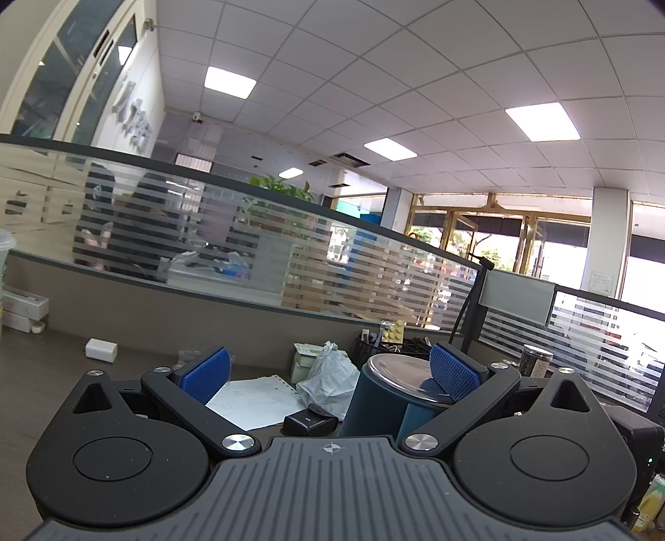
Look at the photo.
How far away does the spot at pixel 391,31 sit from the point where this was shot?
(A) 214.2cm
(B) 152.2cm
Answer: B
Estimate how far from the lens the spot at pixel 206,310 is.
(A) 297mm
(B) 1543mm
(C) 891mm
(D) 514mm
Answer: D
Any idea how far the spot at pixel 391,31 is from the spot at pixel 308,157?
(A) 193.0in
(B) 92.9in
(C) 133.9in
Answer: C
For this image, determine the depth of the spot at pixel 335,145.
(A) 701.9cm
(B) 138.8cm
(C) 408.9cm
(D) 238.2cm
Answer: C
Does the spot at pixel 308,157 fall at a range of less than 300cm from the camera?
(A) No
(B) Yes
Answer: A
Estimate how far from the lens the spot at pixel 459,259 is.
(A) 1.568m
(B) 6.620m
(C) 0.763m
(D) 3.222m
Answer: C
